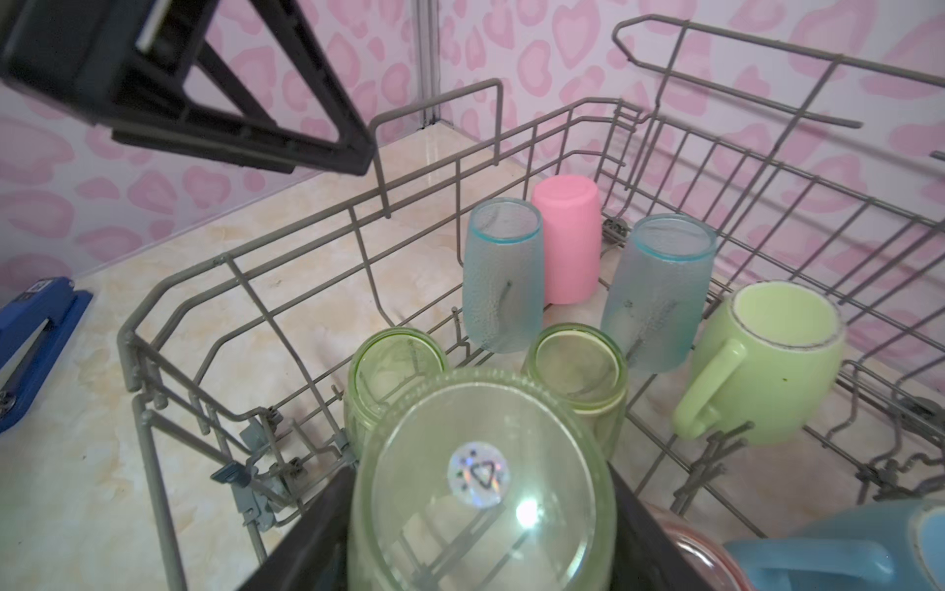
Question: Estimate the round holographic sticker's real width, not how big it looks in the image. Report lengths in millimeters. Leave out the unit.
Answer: 13

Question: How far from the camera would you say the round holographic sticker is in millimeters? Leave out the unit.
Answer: 71

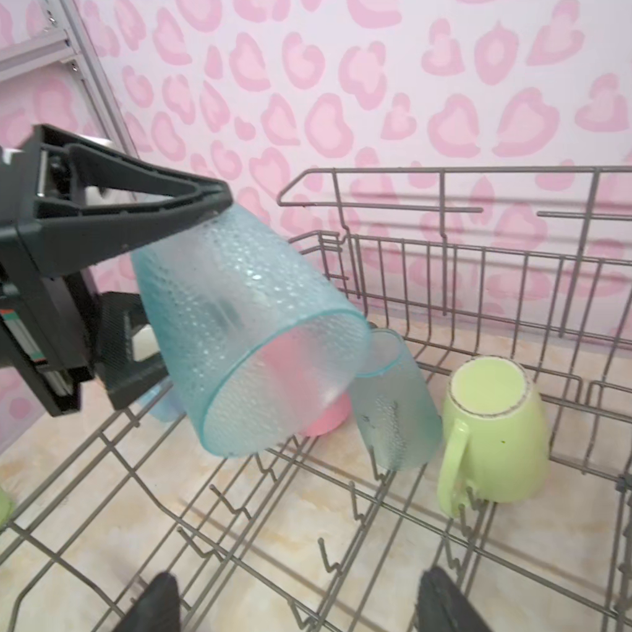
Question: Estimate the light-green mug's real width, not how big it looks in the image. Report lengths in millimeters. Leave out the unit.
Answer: 82

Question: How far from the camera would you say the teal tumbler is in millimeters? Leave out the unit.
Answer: 140

